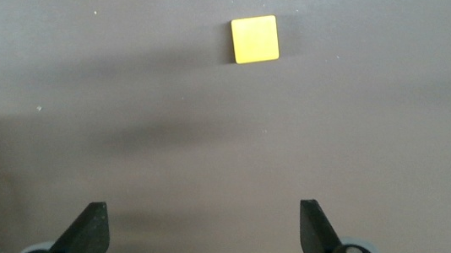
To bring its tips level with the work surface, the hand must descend 0.27 meters.
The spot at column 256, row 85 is 0.00 meters above the work surface.
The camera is 0.42 meters above the work surface.
